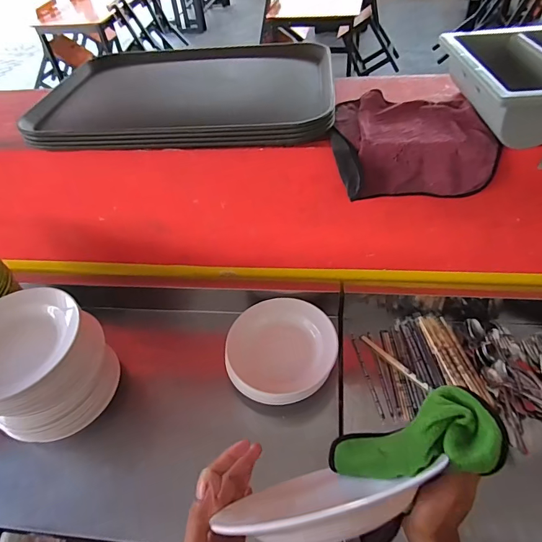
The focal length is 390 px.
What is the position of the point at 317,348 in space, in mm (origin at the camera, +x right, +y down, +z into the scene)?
(95, 159, 808)

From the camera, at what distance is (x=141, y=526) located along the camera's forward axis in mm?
743

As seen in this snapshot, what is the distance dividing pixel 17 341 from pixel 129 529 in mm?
406

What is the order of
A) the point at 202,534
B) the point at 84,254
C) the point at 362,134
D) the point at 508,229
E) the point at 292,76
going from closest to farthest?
the point at 202,534 → the point at 362,134 → the point at 508,229 → the point at 292,76 → the point at 84,254

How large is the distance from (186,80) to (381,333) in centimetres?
69.7

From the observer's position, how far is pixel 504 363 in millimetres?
784

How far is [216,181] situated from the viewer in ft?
2.435

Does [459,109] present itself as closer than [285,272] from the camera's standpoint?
Yes

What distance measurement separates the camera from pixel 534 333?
32.31 inches

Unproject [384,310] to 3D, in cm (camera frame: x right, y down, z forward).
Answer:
(26.7, 9.3, 93.1)

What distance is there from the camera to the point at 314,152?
0.661 meters

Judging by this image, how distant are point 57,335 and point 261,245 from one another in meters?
0.434

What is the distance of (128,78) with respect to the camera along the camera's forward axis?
0.808m

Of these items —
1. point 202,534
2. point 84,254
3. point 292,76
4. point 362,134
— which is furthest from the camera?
point 84,254

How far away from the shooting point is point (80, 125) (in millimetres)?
797

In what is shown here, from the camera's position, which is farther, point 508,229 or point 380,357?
point 380,357

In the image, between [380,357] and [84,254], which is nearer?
[380,357]

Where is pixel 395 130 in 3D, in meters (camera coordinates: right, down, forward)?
(0.211, -0.239, 0.670)

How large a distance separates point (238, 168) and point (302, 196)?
12.7 centimetres

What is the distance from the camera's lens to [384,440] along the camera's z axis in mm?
414

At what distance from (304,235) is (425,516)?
1.847 feet

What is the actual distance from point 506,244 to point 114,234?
2.740 feet

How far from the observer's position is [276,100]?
2.846 ft
